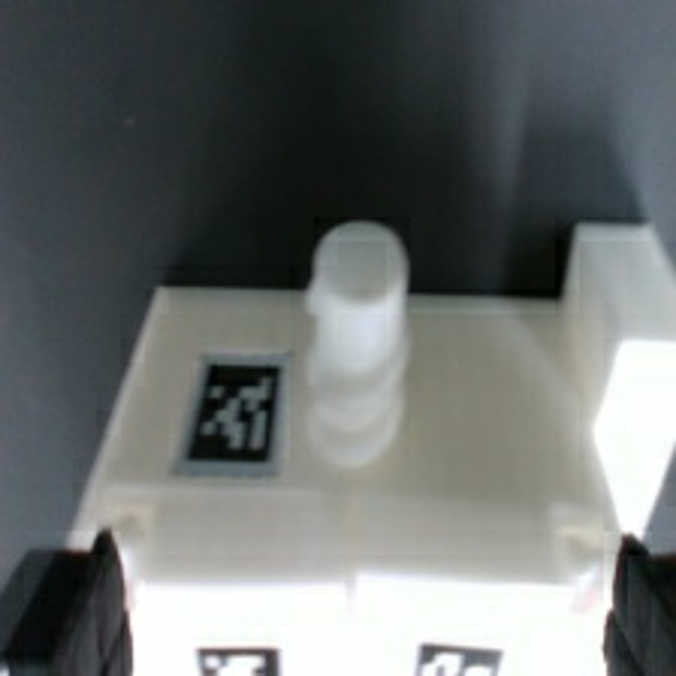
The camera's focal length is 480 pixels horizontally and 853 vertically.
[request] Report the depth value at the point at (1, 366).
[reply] 0.158 metres.
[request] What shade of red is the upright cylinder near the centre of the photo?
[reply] It is white, not red.
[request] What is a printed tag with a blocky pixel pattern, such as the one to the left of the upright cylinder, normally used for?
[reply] It is normally used to let a camera identify an object and track its position and orientation.
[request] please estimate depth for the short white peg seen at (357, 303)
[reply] 0.099 metres.
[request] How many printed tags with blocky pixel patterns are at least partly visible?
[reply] Three tags.
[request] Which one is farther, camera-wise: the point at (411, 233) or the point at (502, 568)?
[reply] The point at (411, 233).
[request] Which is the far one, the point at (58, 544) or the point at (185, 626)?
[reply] The point at (58, 544).
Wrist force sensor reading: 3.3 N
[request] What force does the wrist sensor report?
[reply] The wrist sensor reports a force of 3.3 N.
